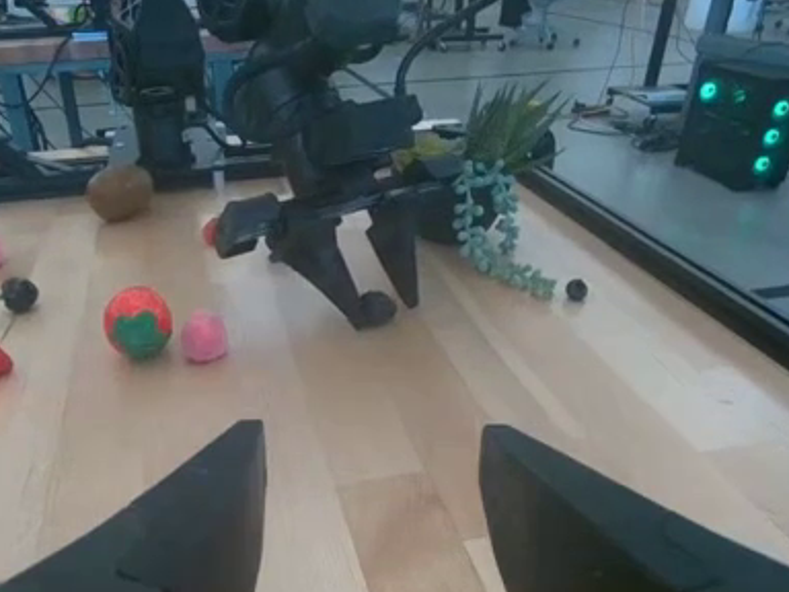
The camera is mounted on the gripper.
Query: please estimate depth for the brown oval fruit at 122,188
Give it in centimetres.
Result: 61.1 centimetres.
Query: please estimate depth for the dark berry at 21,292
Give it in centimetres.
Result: 47.1 centimetres.
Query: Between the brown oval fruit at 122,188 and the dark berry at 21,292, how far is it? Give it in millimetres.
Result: 181 millimetres.
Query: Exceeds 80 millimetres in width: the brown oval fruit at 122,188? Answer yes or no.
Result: No.
